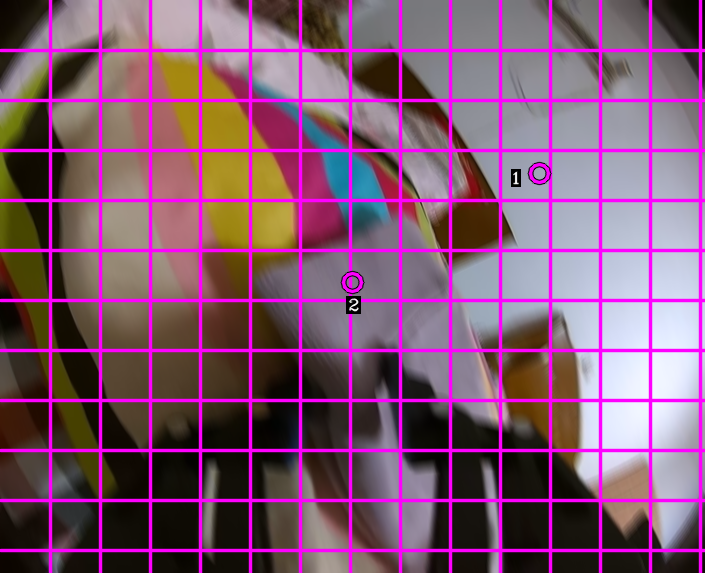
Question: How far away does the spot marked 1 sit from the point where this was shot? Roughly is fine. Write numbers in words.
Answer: four feet

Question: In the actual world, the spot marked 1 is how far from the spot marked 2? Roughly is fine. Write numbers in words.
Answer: six feet

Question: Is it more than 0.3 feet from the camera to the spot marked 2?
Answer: yep

